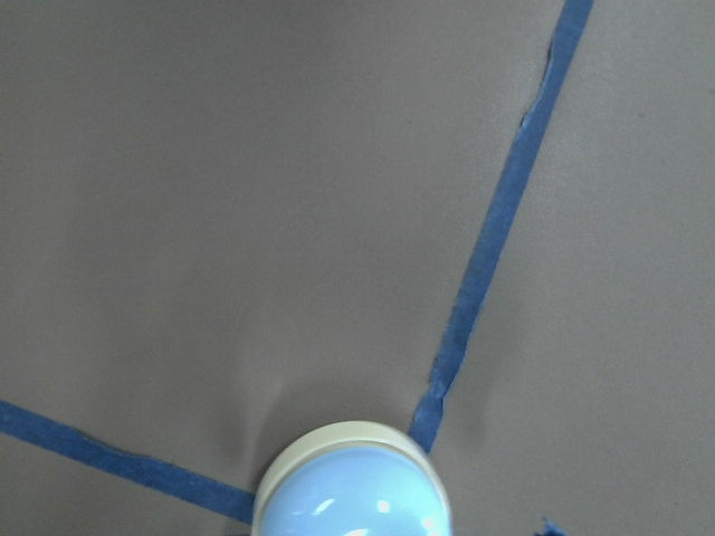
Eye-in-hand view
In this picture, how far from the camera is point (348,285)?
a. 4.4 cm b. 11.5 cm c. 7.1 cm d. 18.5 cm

d. 18.5 cm

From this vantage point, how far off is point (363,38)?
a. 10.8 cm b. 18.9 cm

b. 18.9 cm

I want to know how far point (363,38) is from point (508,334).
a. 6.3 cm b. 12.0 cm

b. 12.0 cm

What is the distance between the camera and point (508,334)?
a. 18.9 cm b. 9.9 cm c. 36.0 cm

a. 18.9 cm

